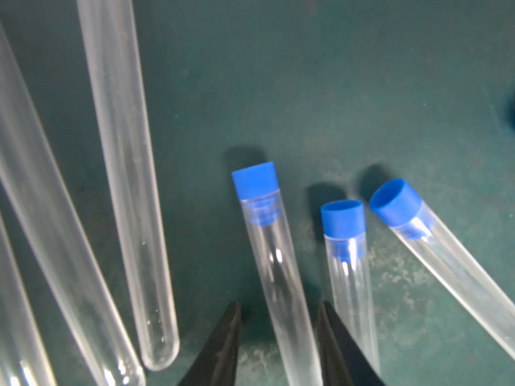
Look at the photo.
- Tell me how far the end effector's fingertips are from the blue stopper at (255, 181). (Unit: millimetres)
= 58
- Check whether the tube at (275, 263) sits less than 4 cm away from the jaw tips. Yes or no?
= Yes.
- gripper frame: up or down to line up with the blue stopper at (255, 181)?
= up
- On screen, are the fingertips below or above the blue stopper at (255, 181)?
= Below.
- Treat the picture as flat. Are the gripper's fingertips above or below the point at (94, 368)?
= Above.
